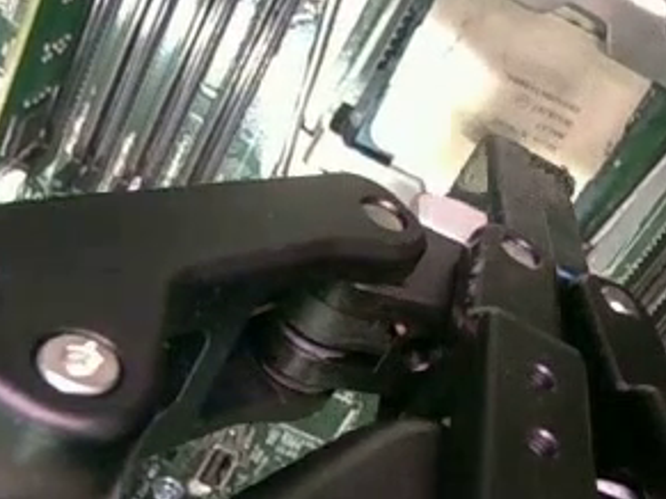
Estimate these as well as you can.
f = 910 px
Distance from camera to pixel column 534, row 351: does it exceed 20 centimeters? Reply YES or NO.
NO
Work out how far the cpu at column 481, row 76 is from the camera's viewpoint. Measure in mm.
about 167 millimeters
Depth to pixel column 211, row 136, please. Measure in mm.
about 187 millimeters
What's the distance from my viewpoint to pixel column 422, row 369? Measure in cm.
about 11 centimeters
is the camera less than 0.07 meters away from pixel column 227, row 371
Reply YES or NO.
NO
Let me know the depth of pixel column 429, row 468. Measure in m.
about 0.09 meters
